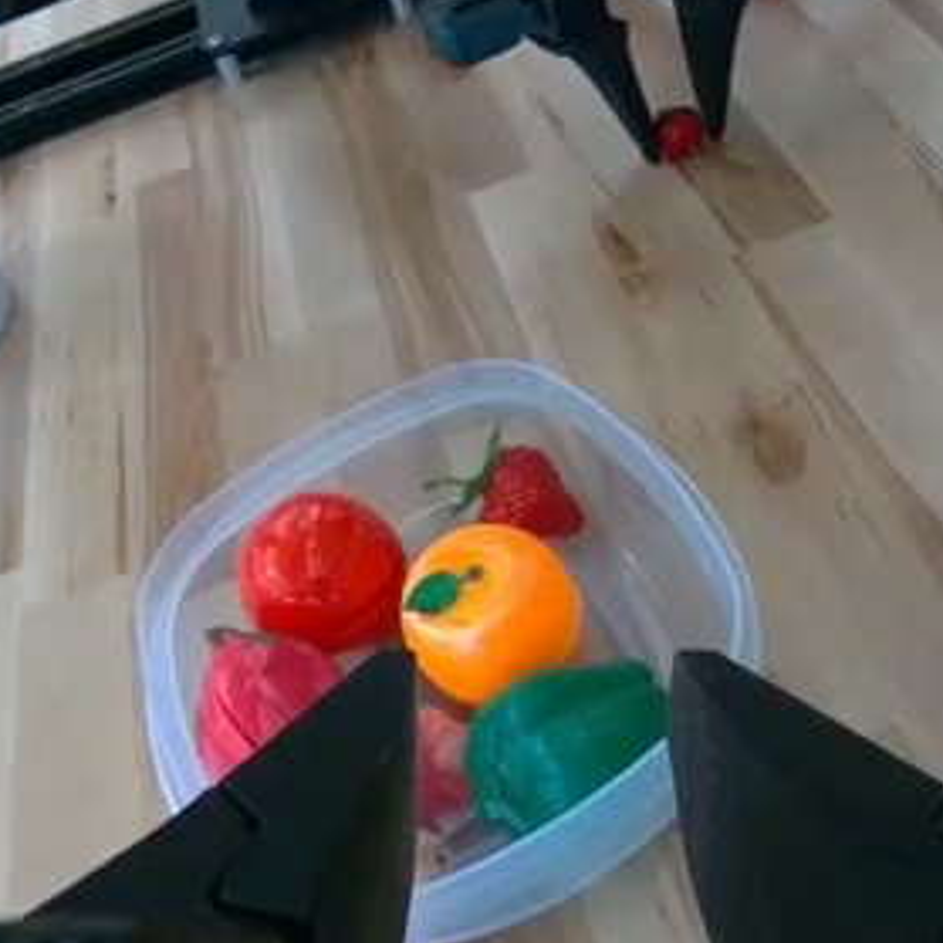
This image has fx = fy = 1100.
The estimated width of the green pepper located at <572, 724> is 3.3 centimetres.
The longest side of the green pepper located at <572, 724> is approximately 5.3 centimetres.
